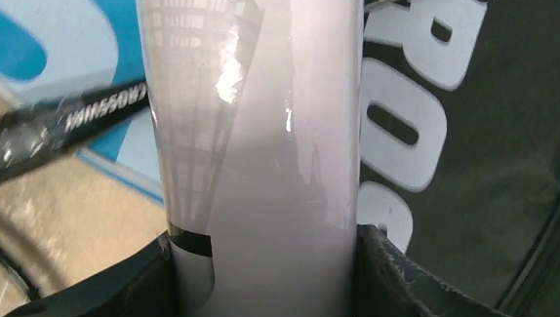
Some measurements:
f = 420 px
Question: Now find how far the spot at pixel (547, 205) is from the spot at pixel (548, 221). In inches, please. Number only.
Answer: 0.3

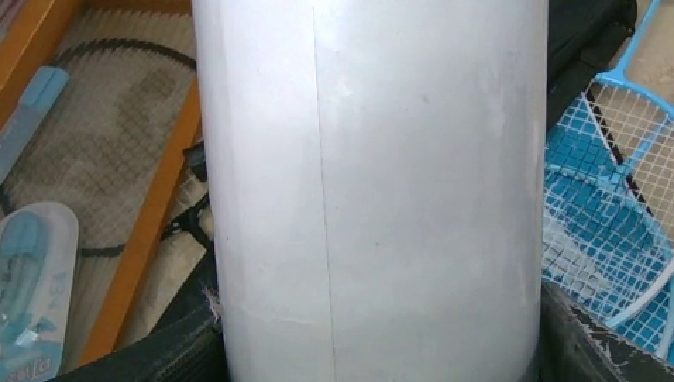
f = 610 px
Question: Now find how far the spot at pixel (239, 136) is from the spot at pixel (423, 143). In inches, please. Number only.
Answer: 1.1

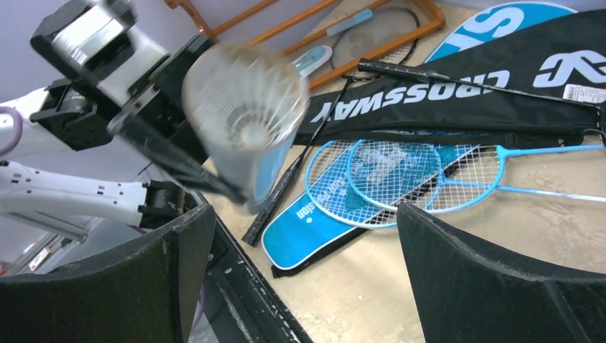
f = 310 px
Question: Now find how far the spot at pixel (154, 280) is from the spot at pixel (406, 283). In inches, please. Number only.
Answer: 16.9

